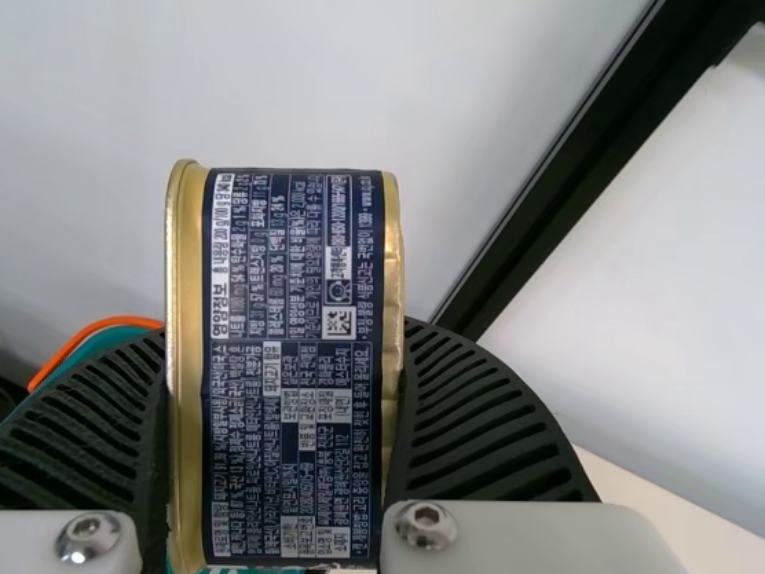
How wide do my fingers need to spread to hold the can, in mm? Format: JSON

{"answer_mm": 46}

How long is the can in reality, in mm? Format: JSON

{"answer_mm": 80}

